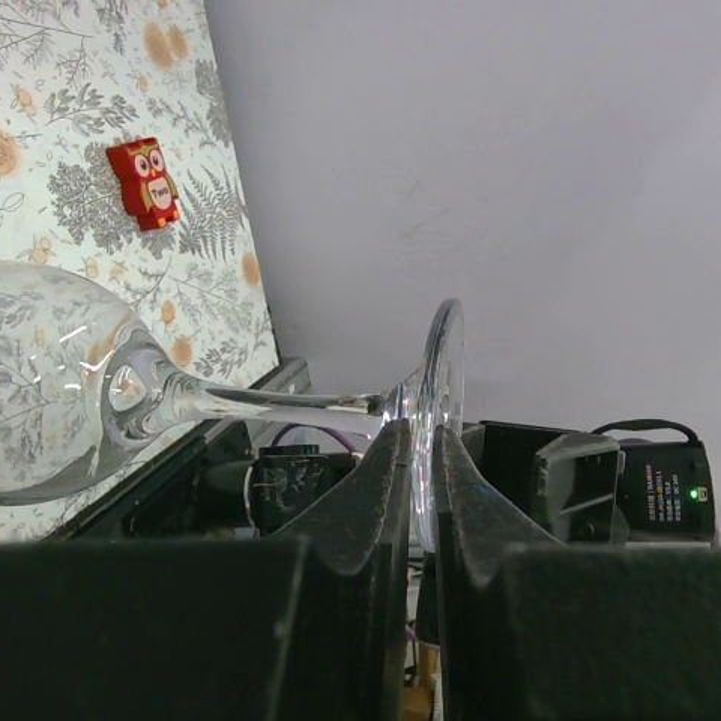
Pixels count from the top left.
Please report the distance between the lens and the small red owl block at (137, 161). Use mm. It's about 474 millimeters away.
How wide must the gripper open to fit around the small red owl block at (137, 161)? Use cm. My estimate is 4.2 centimeters.
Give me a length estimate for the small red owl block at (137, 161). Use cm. Maybe 6.8 centimeters.
